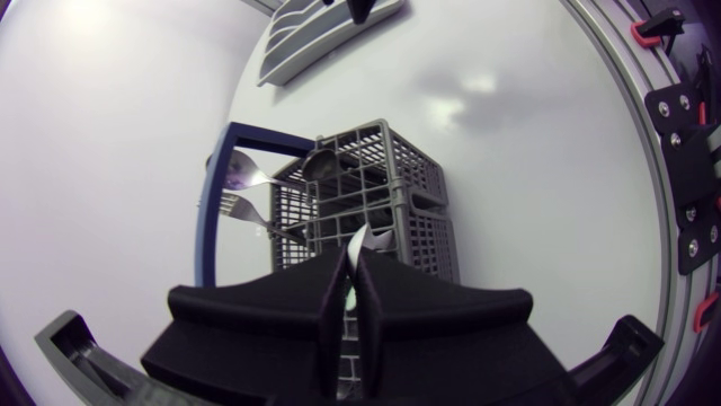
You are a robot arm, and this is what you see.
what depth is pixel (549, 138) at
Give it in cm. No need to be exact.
19 cm
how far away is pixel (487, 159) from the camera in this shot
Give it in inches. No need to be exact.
9 in
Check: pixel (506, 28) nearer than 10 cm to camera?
no
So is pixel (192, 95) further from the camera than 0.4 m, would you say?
yes
